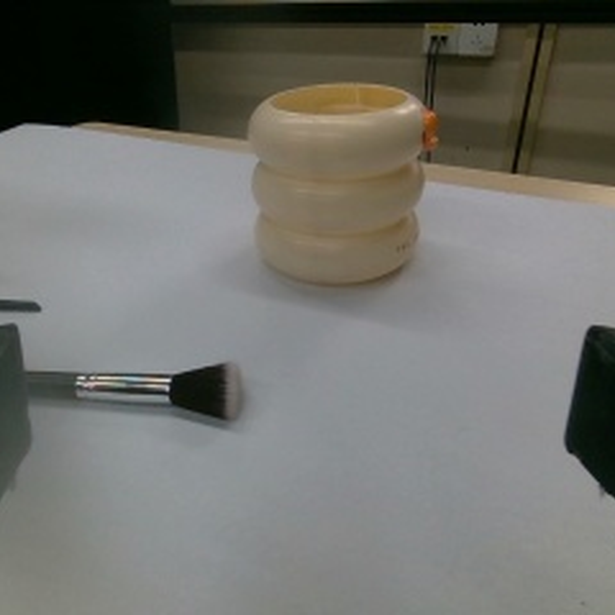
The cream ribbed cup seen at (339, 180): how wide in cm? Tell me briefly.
Close to 9.8 cm.
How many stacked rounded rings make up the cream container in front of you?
Three
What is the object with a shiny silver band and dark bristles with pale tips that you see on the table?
It is a makeup brush.
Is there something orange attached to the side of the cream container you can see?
Yes, there is.
